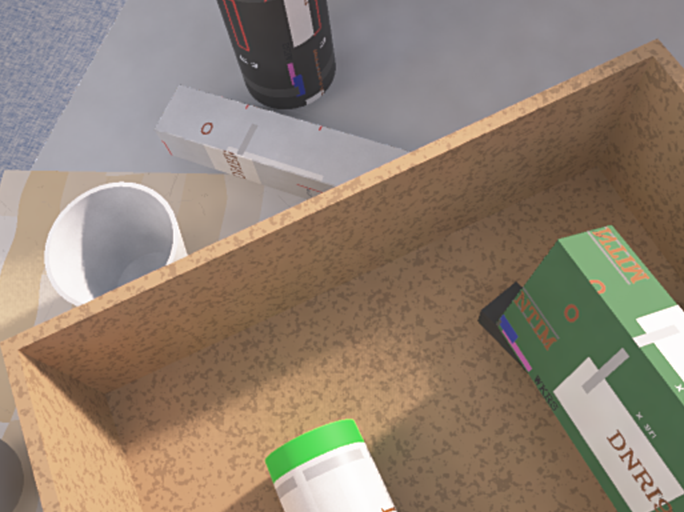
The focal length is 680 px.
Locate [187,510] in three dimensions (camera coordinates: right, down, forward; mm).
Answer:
(-100, 164, 427)

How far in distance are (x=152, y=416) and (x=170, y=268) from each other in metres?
0.139

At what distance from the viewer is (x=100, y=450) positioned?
0.406 meters

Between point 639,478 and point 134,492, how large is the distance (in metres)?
0.298

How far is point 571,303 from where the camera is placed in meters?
0.360

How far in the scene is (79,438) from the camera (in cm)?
38.2

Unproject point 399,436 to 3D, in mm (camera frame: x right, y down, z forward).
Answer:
(36, 116, 435)

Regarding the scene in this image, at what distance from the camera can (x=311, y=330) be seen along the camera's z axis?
46.8 cm

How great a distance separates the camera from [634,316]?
337mm

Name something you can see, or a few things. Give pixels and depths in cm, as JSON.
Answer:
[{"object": "box", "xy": [266, 144], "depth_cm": 49.1}]

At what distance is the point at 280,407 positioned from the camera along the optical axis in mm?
448

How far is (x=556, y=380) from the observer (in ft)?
1.254

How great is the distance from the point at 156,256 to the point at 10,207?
0.459 feet

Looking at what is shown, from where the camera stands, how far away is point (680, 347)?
33.1 cm

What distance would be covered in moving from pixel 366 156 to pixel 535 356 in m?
0.179
